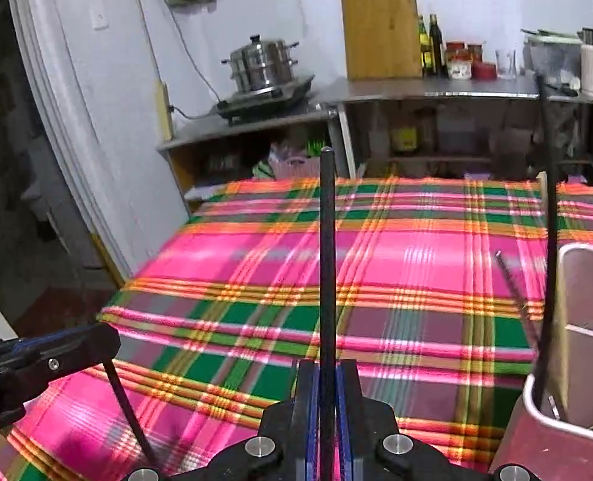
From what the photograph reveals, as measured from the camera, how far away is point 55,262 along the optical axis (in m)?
2.34

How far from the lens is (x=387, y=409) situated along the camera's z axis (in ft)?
0.30

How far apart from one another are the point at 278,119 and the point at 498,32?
3.226ft

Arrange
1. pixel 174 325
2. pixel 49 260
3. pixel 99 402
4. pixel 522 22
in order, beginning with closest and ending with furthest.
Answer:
pixel 99 402, pixel 174 325, pixel 522 22, pixel 49 260

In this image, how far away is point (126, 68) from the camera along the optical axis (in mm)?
1219

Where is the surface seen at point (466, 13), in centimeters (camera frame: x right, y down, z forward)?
(66.4, -95.1, 121.6)

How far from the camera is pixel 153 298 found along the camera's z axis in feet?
1.52

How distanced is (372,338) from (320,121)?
107.6cm

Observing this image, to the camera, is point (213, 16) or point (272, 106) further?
point (213, 16)

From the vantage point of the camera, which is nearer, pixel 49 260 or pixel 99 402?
pixel 99 402

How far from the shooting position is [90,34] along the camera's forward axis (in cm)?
105.2

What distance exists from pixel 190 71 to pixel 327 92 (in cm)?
67.9

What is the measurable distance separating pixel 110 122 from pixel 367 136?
3.267ft

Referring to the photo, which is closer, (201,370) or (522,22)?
(201,370)

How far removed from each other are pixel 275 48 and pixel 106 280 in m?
1.47

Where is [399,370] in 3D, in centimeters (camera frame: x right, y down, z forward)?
(8.3, 10.6, 28.6)

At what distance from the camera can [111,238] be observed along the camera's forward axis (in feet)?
4.40

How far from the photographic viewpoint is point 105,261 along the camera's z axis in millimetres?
1494

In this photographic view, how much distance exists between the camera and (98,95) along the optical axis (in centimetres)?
113.7

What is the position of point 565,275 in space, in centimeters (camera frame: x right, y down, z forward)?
(14.4, 1.5, 16.5)

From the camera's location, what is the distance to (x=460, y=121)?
136.5cm

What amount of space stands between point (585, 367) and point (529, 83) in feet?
4.43

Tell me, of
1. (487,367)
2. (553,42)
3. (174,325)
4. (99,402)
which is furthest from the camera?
(553,42)
